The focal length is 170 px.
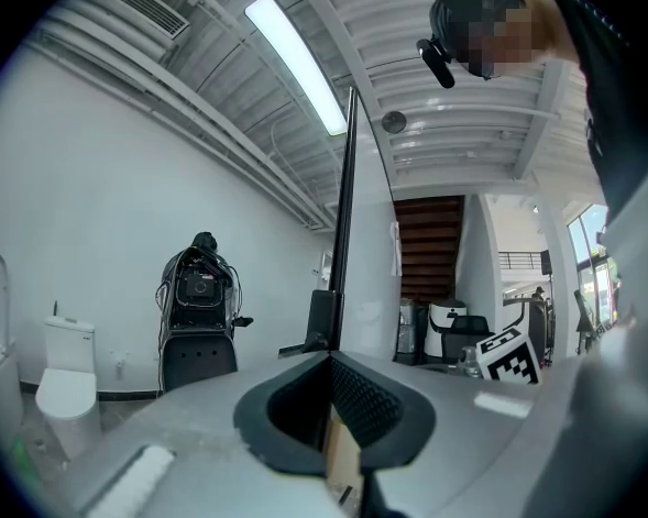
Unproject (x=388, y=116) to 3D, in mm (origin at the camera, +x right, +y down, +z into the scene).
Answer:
(524, -1163, 1064)

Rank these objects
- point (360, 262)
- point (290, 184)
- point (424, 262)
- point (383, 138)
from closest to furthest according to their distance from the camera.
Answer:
point (360, 262), point (383, 138), point (290, 184), point (424, 262)

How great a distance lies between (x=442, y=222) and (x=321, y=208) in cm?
196.4

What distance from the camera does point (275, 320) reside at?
231.5 centimetres

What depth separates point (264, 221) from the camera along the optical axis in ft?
7.65

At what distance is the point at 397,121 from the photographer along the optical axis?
1.08 m

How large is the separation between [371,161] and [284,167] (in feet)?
6.79

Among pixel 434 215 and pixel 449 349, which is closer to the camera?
pixel 449 349

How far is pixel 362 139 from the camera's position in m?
0.34

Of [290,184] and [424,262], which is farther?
[424,262]

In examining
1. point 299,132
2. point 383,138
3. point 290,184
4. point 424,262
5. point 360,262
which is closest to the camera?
point 360,262

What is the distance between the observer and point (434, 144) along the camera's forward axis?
148.5 centimetres

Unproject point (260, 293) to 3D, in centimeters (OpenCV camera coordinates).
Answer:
(-87.0, 46.3, 214.9)

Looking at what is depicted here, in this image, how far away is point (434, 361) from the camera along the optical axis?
71.70 inches

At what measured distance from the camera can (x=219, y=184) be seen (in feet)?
5.76

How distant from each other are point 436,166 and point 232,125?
2.38 m

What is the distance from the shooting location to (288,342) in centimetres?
249.5

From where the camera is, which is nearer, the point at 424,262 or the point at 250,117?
the point at 250,117

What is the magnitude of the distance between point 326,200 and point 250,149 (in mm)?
1465

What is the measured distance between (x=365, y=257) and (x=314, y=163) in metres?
2.28

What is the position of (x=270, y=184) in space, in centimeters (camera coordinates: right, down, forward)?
(-76.1, -106.9, 219.5)

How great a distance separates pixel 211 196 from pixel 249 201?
0.53 metres

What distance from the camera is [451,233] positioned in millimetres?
2272
